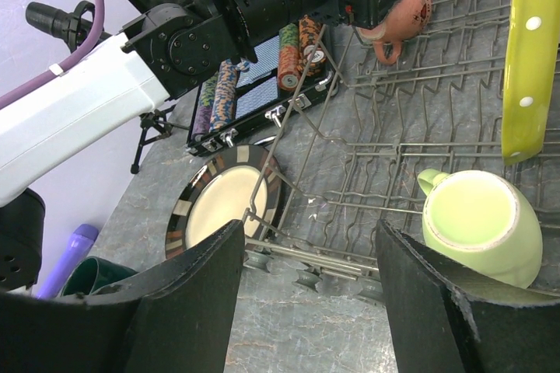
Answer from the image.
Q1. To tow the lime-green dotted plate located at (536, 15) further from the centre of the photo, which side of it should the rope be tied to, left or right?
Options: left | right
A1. right

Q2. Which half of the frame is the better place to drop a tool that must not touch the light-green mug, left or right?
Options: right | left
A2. left

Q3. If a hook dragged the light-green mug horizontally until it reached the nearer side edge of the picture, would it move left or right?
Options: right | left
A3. right

